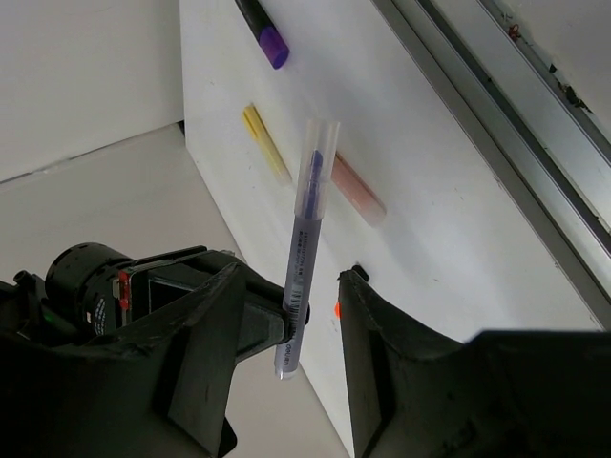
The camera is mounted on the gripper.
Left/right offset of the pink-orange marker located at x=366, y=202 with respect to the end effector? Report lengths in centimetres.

right: 6.1 cm

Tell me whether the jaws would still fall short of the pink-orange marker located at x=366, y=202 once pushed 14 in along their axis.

nope

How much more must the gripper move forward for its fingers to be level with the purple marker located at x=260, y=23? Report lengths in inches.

around 12.6 in

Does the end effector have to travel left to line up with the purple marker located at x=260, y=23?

yep

